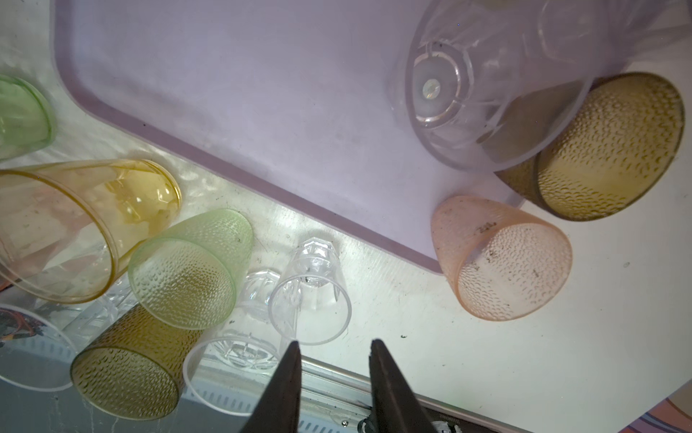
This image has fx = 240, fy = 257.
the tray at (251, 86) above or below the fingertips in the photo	above
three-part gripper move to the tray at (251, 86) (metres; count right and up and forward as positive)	[-0.07, 0.09, 0.15]
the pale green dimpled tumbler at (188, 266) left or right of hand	left
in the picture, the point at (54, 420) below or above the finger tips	below
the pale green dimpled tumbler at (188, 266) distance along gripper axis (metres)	0.07
